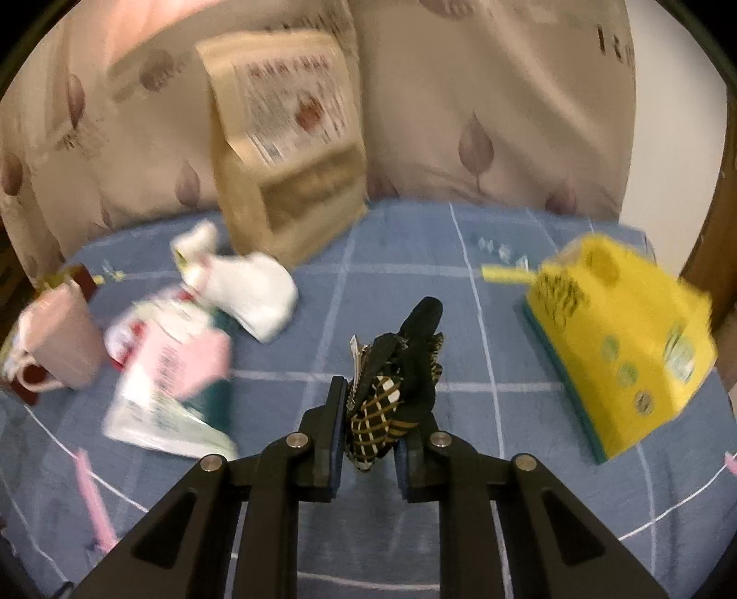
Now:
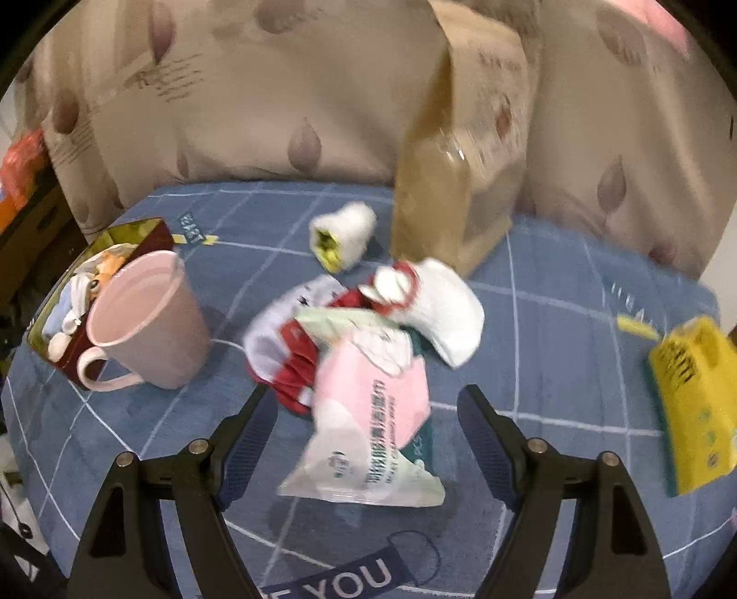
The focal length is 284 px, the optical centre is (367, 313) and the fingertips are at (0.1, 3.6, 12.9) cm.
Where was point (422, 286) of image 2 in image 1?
[212, 272]
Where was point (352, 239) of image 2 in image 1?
[196, 251]
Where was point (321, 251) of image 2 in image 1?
[182, 267]
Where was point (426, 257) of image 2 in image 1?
[252, 252]
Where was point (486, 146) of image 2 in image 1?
[284, 142]
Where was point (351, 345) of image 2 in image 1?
[154, 323]
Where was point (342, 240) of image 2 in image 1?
[187, 253]
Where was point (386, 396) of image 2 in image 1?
[176, 359]
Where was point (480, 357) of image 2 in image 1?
[294, 328]
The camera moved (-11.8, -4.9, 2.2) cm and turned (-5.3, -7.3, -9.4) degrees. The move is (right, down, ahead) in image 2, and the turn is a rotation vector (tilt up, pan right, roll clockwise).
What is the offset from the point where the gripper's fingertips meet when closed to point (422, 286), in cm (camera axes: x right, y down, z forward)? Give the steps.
In image 1: (212, 272)
Lens distortion: too large to triangulate
Depth by eye ≈ 17.3 cm
Right of the camera = (x - centre x) · depth / focal length = (422 - 367) · 17.3 / 284 = 3.4 cm
Down from the camera = (y - centre y) · depth / focal length = (286 - 313) · 17.3 / 284 = -1.6 cm
From the fingertips = (right, down, depth) - fingertips = (3.4, -1.6, 17.3) - (0.1, 3.6, 12.9) = (3.3, -5.2, 4.4) cm
Between the fingers? no
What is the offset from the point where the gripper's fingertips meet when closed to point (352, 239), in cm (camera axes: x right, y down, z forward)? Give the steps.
In image 1: (196, 251)
Lens distortion: too large to triangulate
Depth by eye ≈ 24.6 cm
Right of the camera = (x - centre x) · depth / focal length = (352 - 367) · 24.6 / 284 = -1.3 cm
Down from the camera = (y - centre y) · depth / focal length = (239 - 313) · 24.6 / 284 = -6.4 cm
From the fingertips = (right, down, depth) - fingertips = (-1.3, -6.4, 24.6) - (0.1, 3.6, 12.9) = (-1.4, -10.0, 11.7) cm
Between the fingers? no
